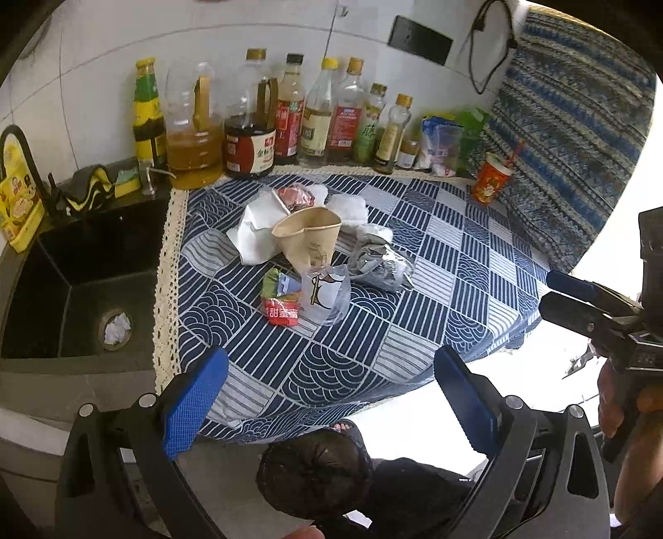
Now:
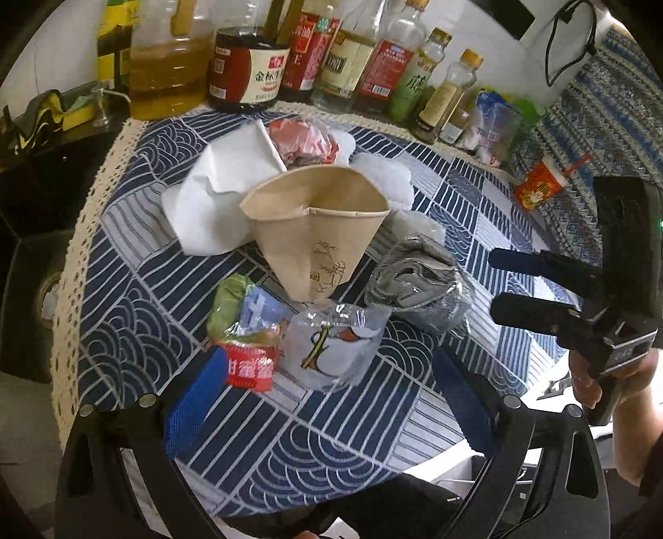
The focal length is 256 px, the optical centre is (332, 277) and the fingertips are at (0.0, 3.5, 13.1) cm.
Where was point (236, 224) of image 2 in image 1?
[267, 246]
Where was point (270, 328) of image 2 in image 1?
[293, 293]
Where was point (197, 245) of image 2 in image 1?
[249, 259]
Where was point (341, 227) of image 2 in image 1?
[320, 234]
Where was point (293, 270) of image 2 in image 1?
[302, 262]
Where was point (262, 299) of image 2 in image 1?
[288, 279]
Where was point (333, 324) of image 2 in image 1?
[320, 274]
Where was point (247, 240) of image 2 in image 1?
[274, 254]
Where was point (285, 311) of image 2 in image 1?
[300, 285]
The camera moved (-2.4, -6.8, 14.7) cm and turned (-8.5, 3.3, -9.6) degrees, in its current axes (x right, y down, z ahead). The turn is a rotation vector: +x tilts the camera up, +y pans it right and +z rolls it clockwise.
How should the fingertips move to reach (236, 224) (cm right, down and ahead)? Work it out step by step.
Match in image 1: (267, 246)
Lens distortion: small
Corrected for the turn = (267, 246) rotated by (8.5, -3.3, 9.6) degrees = (258, 193)
Shift in y = 193 − 224 = -31 px
Pixels from centre = 193 − 277 = -84 px
Depth = (focal length × move down − pixels from centre × move ahead) / shift = (256 × (-6.8) − (-84) × 14.7) / (-31) = (-1740.8 − (-1234.8)) / (-31) = -506 / (-31) = 16.3 cm
Right of the camera ≈ -6.5 cm
Down from the camera ≈ -3.6 cm
Offset = (right, down, depth) − fingertips = (-6.5, -3.6, 16.3) − (0.0, 3.5, 13.1) = (-6.5, -7.1, 3.2) cm
Between the fingers? no
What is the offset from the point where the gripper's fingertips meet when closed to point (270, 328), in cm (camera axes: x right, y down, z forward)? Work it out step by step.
Match in image 1: (293, 293)
Lens distortion: small
Corrected for the turn = (293, 293) rotated by (8.5, -3.3, 9.6) degrees = (279, 247)
Shift in y = 247 − 328 = -81 px
Pixels from centre = 247 − 277 = -30 px
Depth = (focal length × move down − pixels from centre × move ahead) / shift = (256 × (-6.8) − (-30) × 14.7) / (-81) = (-1740.8 − (-441)) / (-81) = -1299.8 / (-81) = 16.0 cm
Right of the camera ≈ -4.0 cm
Down from the camera ≈ 3.3 cm
Offset = (right, down, depth) − fingertips = (-4.0, 3.3, 16.0) − (0.0, 3.5, 13.1) = (-4.0, -0.2, 2.9) cm
Between the fingers? no
